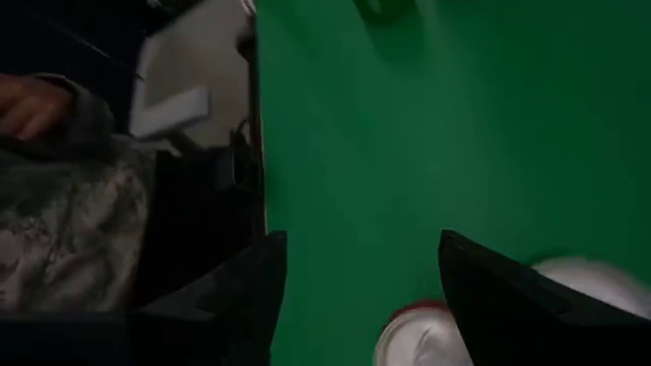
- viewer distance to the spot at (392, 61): 38 centimeters
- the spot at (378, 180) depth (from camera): 34 centimeters
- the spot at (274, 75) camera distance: 46 centimeters
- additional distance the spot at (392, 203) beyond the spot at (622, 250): 9 centimeters
